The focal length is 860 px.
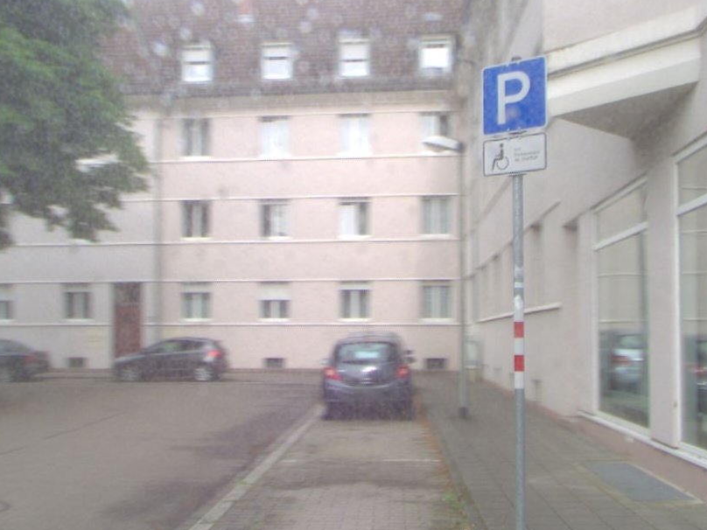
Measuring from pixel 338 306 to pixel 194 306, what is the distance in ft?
18.3

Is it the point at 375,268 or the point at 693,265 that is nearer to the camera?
the point at 693,265

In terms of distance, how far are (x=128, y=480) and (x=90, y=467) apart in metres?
1.08

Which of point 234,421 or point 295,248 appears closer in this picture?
point 234,421

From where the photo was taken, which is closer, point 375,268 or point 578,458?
point 578,458

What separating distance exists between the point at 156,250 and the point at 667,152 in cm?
2636

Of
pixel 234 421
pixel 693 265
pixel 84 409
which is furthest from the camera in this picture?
pixel 84 409

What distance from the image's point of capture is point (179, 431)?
13.5 metres

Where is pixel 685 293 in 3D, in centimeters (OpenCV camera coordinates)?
(306, 27, 819)

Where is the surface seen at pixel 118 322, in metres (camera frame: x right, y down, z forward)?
(-9.13, 2.14, 32.68)

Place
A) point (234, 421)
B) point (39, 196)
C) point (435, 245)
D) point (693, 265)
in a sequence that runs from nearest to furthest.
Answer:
point (693, 265), point (234, 421), point (39, 196), point (435, 245)

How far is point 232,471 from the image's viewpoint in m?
9.66

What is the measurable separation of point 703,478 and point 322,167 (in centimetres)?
2606

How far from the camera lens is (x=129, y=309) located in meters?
32.7

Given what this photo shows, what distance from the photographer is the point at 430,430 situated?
1370cm

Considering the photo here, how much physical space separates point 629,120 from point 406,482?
414 centimetres

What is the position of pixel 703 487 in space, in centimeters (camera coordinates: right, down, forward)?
(297, 183, 744)

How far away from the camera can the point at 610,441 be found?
10.6 m

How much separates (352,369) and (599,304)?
5071mm

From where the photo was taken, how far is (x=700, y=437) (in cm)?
807

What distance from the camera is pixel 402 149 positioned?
32518 millimetres

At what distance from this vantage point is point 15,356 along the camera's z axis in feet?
93.4

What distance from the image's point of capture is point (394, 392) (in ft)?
49.2
